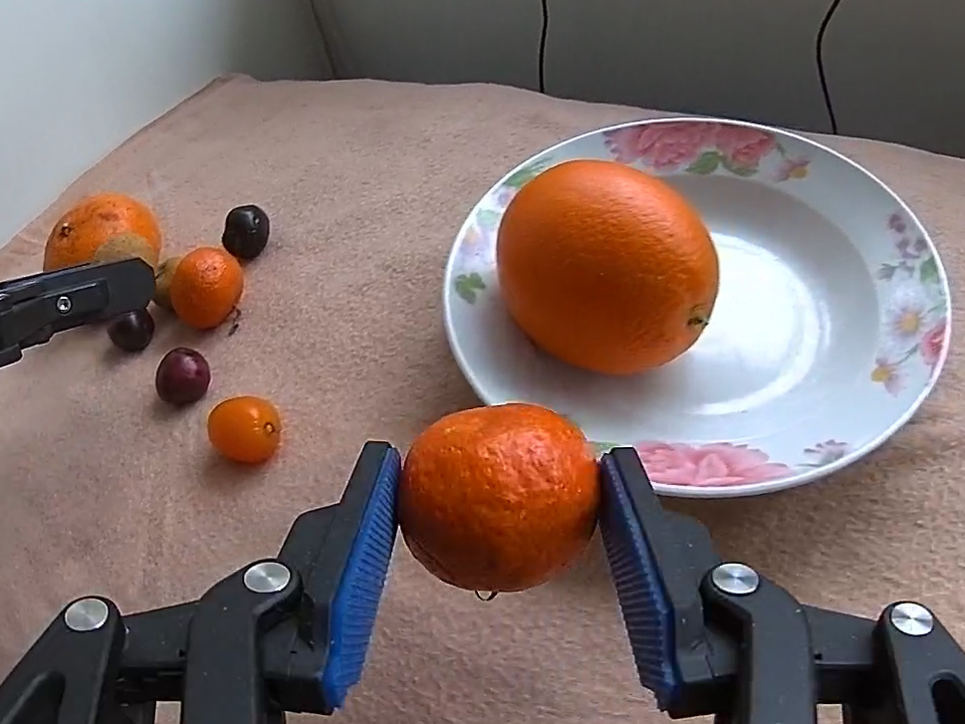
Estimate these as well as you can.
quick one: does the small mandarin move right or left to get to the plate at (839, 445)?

right

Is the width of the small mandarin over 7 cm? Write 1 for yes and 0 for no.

0

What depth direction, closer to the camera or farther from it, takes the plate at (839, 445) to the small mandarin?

closer

